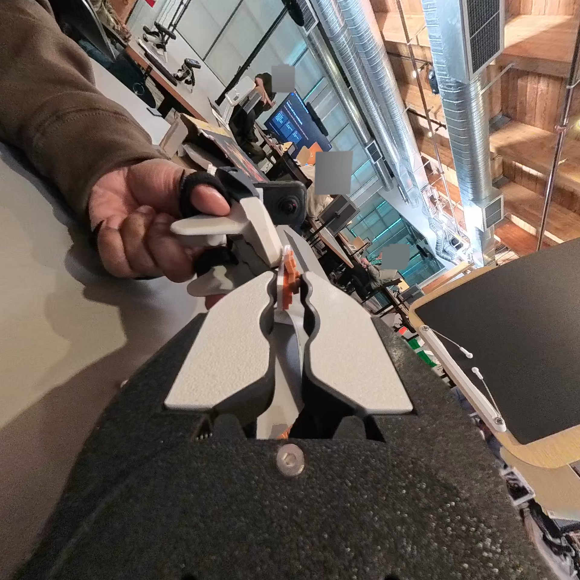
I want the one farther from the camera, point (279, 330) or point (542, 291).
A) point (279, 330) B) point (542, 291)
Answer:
B
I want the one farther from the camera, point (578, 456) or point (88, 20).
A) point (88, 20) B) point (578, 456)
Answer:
B
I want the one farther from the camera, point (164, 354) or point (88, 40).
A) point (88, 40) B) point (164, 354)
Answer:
A
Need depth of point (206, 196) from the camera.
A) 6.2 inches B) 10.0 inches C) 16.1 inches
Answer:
A
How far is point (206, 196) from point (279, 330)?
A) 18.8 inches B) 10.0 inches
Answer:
B
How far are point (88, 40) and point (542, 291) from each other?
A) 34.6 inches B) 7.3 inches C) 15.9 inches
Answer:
A
